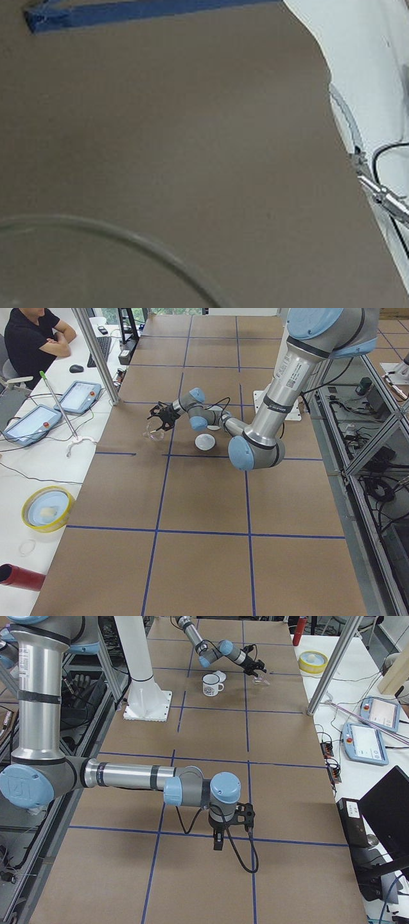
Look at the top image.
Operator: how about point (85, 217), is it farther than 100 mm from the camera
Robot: Yes.
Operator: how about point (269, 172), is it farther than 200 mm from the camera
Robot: Yes.
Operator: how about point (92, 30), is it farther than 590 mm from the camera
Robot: No.
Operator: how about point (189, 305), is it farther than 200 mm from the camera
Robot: Yes.
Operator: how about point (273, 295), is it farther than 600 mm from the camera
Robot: No.
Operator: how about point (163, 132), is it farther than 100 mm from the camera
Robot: Yes.
